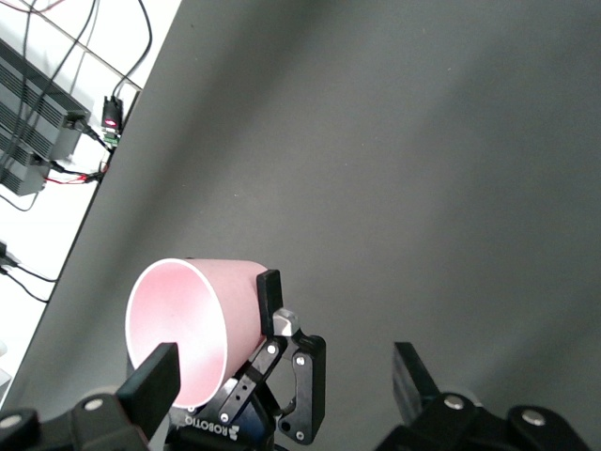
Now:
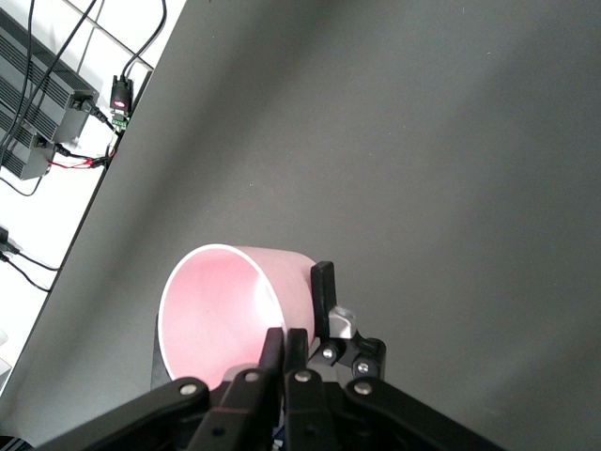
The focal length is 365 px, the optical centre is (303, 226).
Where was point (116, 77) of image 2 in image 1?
[107, 97]
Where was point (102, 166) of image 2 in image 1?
[96, 181]
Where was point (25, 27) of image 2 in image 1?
[21, 53]
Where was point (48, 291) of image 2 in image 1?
[46, 302]
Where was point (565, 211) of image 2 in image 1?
[528, 213]
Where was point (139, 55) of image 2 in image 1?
[128, 77]
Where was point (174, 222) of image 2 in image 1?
[165, 232]
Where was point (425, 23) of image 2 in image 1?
[390, 42]
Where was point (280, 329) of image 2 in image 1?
moved
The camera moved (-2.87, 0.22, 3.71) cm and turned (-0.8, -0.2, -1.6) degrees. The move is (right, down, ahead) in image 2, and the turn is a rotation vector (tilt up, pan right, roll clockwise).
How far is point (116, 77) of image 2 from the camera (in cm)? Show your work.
Match in image 1: (107, 97)
Lens distortion: small
Without the rotation = (107, 97) rotated by (0.8, 0.2, 1.6) degrees = (111, 86)
Disparity in y = 86 - 77 = 9 px, too small to triangulate
Estimated depth ≈ 62.3 cm
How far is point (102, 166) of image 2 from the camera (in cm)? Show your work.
Match in image 1: (96, 181)
Lens distortion: small
Without the rotation = (96, 181) rotated by (0.8, 0.2, 1.6) degrees = (99, 170)
Disparity in y = 170 - 166 = 4 px, too small to triangulate
Estimated depth ≈ 68.6 cm
